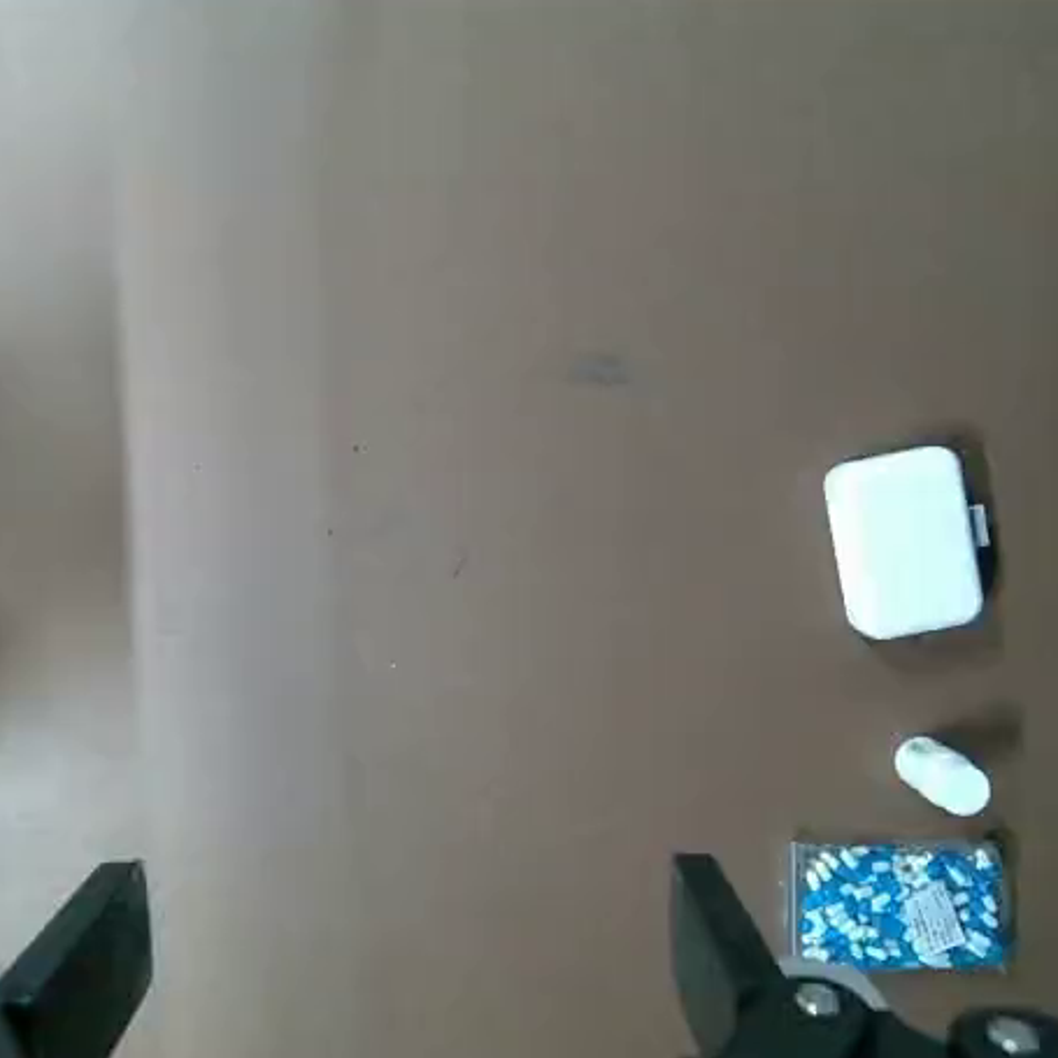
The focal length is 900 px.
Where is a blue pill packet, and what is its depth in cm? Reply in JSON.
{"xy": [898, 903], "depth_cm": 56.7}
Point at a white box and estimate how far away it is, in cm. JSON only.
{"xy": [905, 540], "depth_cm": 53.1}
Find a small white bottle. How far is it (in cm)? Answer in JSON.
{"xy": [945, 777], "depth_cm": 52.3}
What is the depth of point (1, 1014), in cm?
9.9
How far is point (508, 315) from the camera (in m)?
0.56
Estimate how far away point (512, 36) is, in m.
0.55
